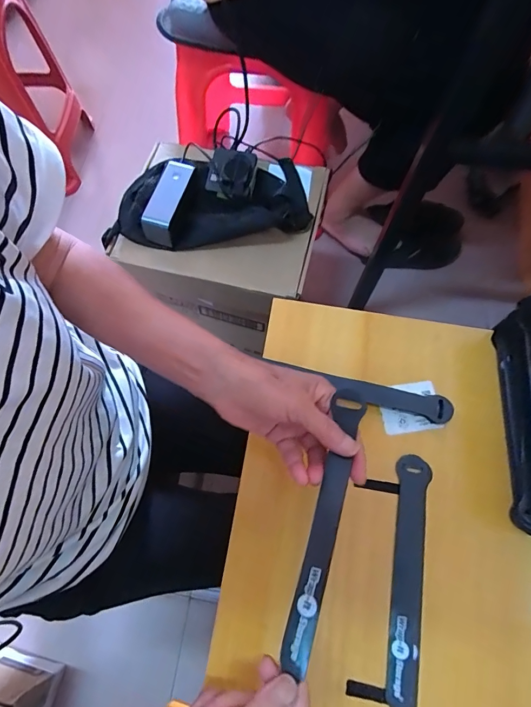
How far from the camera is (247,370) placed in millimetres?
286

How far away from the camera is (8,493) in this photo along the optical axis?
0.701 ft

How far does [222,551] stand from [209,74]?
0.84 metres

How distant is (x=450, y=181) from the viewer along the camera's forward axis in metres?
1.23

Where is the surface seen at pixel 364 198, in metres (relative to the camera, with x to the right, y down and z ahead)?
(0.255, -0.402, 1.063)

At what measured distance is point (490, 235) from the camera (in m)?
1.21

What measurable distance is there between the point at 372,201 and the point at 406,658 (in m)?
1.01

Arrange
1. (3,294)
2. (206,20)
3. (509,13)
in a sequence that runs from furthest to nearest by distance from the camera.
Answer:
(206,20), (509,13), (3,294)

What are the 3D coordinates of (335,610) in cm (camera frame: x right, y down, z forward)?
(5.8, 22.0, 31.8)

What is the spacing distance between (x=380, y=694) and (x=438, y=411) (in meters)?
0.24

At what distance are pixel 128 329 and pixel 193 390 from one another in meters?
0.07

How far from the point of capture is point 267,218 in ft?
2.01

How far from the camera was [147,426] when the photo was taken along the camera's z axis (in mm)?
440

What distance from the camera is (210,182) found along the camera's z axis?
63.2cm

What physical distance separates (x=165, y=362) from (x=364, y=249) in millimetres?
890

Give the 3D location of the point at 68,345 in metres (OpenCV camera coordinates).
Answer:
(-0.138, -0.005, 0.258)

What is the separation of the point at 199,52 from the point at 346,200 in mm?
485

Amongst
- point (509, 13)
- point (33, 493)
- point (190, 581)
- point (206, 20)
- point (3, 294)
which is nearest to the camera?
point (3, 294)

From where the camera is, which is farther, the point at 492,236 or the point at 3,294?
the point at 492,236

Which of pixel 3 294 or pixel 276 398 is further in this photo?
pixel 276 398

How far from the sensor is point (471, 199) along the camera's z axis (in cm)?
122.2

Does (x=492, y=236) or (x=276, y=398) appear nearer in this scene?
(x=276, y=398)

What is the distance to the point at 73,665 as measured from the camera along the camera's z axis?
0.67 metres
